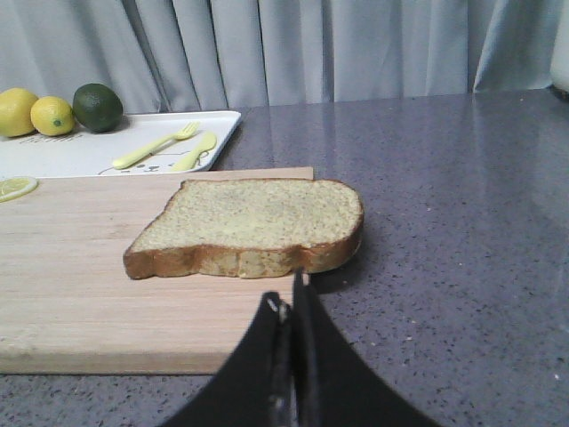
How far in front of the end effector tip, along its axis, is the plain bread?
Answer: 15.4cm
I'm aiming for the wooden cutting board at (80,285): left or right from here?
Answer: left
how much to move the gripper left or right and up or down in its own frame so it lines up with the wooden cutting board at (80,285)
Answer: left: 12.5cm; down: 6.8cm
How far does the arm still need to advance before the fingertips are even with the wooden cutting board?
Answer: 13.2cm
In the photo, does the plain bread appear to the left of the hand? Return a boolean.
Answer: true
